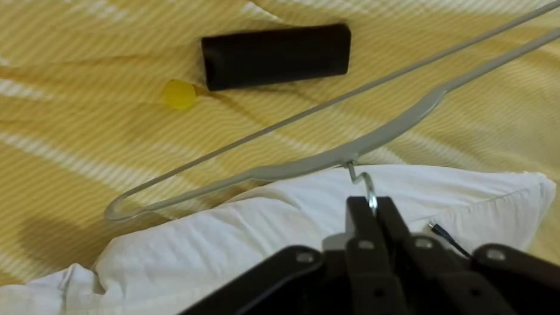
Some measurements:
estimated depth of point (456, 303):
92 mm
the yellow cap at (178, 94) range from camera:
467 mm
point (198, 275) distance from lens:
437 mm
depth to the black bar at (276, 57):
459 mm
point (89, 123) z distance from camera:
458 mm
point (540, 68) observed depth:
546 mm
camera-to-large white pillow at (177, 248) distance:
454 mm
